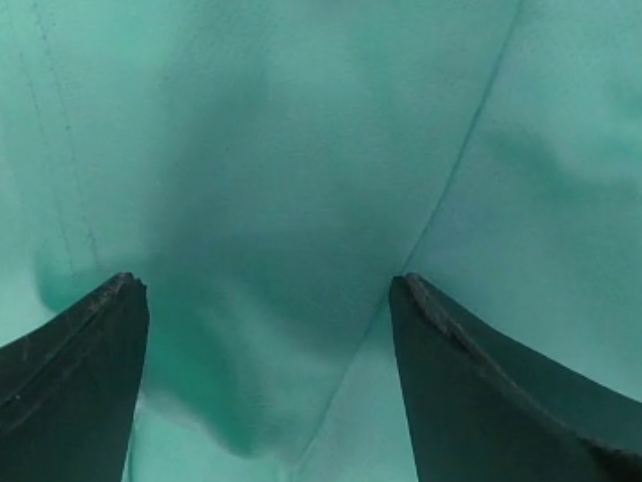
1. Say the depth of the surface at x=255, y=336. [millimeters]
about 167 mm
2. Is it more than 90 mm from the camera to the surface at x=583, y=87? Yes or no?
yes
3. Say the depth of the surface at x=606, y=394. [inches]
about 3.4 in
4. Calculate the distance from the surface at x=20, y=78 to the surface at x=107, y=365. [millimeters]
about 75 mm
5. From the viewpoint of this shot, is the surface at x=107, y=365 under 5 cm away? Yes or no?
no
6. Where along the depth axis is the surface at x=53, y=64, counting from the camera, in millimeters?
about 149 mm
